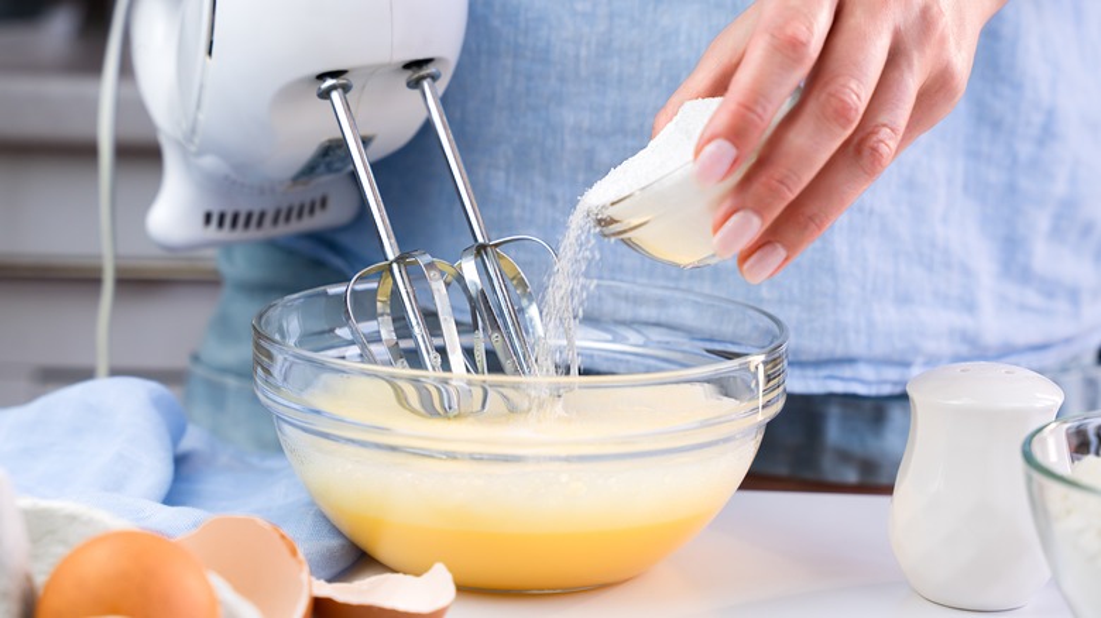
The width across the white ceramic jar works out to 0.053 m.
End to end, the white ceramic jar spans about 0.102 m.
The length of the glass mixing bowl @ (530, 439) is about 0.205 m.
The physical length of the bowl rim @ (531, 380) comes to roughly 0.223 m.
Seen from the camera, the glass mixing bowl @ (530, 439) lies at a depth of 0.827 m.
